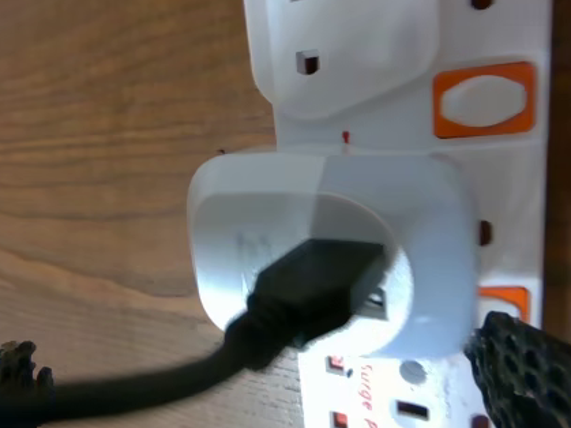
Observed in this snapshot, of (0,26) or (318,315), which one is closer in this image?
(318,315)

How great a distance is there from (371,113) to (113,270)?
0.155m

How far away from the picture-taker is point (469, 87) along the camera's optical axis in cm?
10.5

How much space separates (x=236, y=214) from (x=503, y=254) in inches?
2.63

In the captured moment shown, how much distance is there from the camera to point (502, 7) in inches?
3.91

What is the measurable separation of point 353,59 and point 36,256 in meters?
0.212

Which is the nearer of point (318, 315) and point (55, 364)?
point (318, 315)

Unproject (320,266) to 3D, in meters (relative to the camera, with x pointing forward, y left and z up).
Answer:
(0.077, -0.006, -0.009)

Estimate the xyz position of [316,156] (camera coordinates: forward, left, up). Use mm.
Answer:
(97, -6, 13)

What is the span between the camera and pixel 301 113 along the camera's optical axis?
4.68 inches

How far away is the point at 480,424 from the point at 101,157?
0.175 m

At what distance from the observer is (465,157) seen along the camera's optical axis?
10.9cm

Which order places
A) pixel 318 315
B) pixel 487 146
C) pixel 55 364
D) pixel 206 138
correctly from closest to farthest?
1. pixel 318 315
2. pixel 487 146
3. pixel 206 138
4. pixel 55 364

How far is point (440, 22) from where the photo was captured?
101 mm

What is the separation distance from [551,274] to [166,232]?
14.0 centimetres

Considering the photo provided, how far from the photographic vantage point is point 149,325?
0.211 metres

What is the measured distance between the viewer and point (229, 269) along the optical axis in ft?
0.348

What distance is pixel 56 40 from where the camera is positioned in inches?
7.39

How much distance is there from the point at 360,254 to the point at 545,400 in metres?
0.038

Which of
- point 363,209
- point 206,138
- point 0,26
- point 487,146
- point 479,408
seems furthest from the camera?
point 0,26

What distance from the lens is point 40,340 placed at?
10.15 inches

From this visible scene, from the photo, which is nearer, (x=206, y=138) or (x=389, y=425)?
(x=389, y=425)

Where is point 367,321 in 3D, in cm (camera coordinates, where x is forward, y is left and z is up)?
(9.4, -1.7, -2.2)
